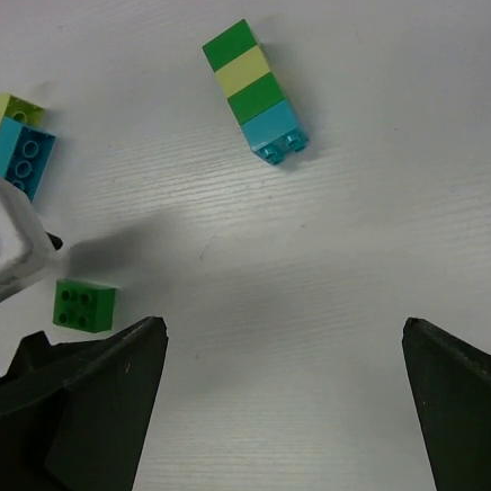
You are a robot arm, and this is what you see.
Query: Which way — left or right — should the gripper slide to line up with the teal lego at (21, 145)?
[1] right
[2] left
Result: [2] left
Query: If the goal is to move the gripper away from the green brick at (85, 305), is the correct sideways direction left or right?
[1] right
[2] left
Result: [1] right
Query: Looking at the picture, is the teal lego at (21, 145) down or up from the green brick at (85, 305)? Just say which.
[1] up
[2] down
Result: [1] up
